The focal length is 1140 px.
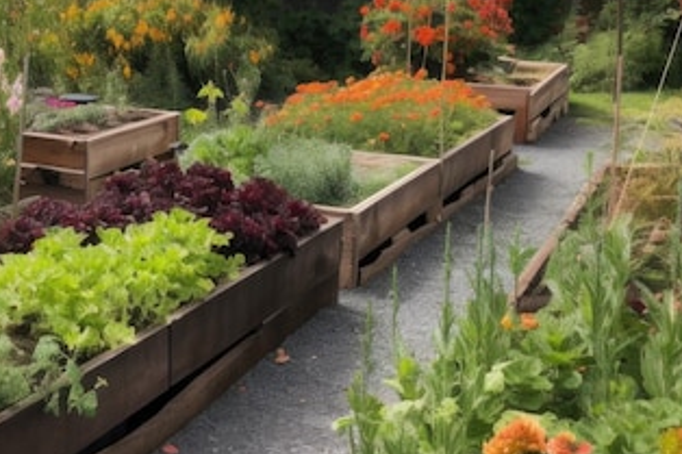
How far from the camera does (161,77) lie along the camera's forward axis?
27.1ft

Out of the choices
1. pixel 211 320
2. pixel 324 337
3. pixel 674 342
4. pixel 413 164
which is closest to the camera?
pixel 674 342

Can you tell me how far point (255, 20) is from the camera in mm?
9741

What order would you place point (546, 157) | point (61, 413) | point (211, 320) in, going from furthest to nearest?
point (546, 157), point (211, 320), point (61, 413)

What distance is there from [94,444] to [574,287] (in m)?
1.37

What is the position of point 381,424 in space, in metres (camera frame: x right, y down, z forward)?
(0.08, 0.39, 2.27)

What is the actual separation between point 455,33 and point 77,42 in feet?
9.12

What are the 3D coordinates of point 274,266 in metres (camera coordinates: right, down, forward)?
(-0.24, 0.14, 4.10)

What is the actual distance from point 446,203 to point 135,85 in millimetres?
2907

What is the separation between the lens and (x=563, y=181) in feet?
23.1

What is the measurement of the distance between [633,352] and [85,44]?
21.0 ft

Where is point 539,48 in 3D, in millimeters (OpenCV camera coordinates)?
(1856, -1681, 10912)

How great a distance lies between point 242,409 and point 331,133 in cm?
288

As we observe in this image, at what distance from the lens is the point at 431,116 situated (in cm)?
634

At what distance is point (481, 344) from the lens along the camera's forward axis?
2484mm

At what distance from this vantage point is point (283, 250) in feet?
13.7

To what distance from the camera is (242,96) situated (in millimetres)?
6998

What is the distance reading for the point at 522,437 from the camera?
2.02 m

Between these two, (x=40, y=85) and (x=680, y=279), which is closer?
(x=680, y=279)

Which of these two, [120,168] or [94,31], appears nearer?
[120,168]

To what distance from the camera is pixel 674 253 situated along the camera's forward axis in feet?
9.61

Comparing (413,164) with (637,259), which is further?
(413,164)

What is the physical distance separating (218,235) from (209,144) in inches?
68.1
